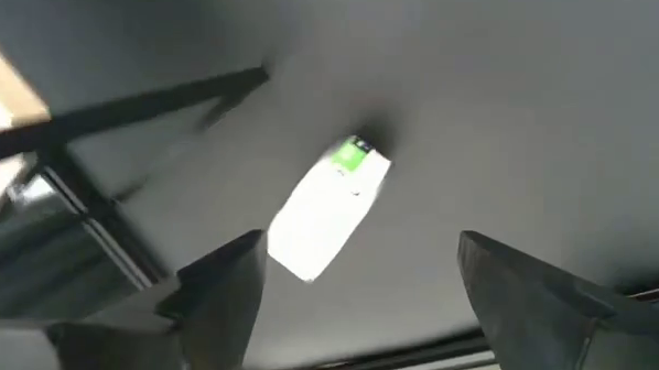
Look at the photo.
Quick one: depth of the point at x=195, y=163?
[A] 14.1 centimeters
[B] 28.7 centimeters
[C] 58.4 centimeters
[B]
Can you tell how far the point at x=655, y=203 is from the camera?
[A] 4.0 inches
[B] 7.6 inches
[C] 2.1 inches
[B]
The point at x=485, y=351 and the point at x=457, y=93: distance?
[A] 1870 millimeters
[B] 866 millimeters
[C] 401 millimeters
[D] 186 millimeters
[D]
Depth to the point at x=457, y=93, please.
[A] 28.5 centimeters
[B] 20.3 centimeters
[B]
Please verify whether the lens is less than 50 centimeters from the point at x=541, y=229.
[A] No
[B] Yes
[B]
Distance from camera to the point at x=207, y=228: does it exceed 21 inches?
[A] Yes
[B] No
[B]
